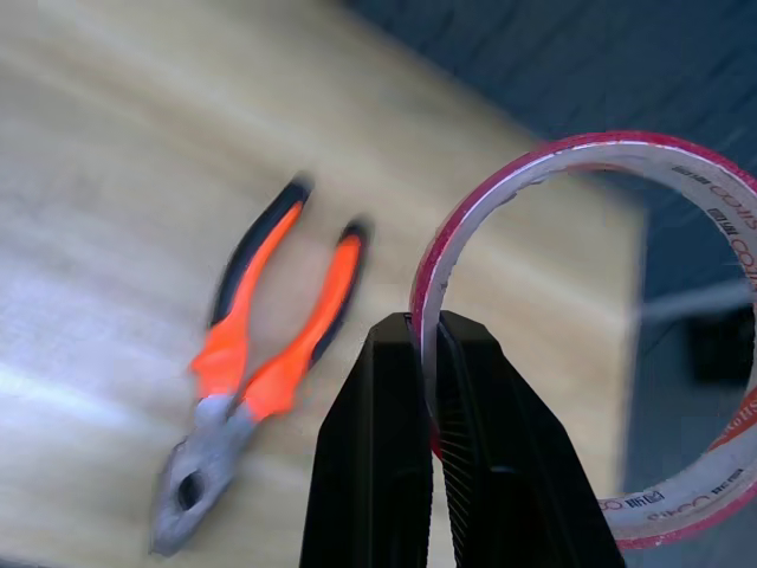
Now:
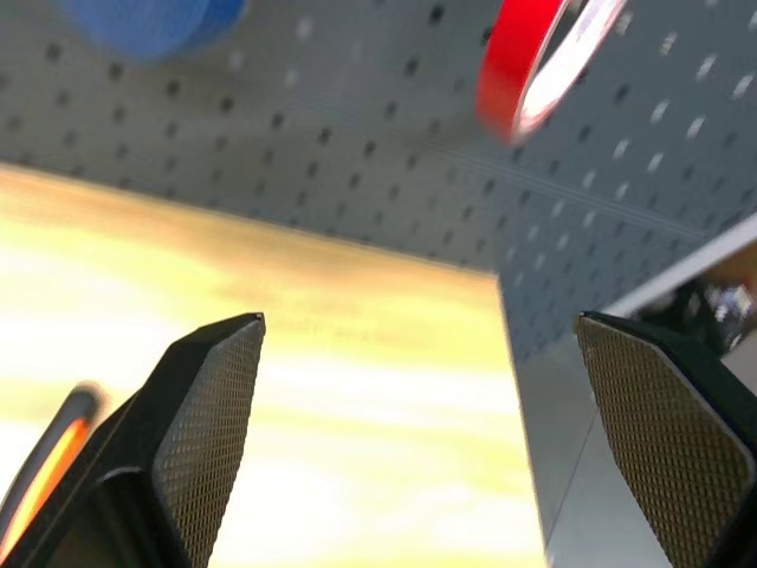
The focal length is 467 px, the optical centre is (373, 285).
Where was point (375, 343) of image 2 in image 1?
[513, 257]
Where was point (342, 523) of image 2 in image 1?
hidden
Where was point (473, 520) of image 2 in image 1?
hidden
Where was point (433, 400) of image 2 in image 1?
[547, 326]
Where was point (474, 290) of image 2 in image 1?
[603, 246]
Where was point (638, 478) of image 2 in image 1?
on the gripper
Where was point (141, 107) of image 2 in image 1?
out of view
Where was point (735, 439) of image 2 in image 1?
on the gripper
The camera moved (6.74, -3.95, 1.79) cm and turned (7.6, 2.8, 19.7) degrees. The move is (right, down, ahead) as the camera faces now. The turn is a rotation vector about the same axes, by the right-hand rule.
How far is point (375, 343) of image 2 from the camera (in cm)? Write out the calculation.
Match in image 1: (513, 257)
Lens distortion: small
Without the rotation = (513, 257) rotated by (-7.6, -2.8, -19.7) degrees = (481, 277)
Parallax in x = 481 − 375 = 106 px
Pixels from centre = 481 − 373 = 108 px
Depth = (focal length × move right − pixels from centre × move ahead) ÷ parallax = (467 × 6.74 − 108 × 1.79) ÷ 106 = (3147.58 − 193.32) ÷ 106 = 2954.26 ÷ 106 = 27.9 cm
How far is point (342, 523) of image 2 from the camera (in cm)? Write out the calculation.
Match in image 1: hidden, so can't triangulate
Depth by eye ≈ 21.8 cm
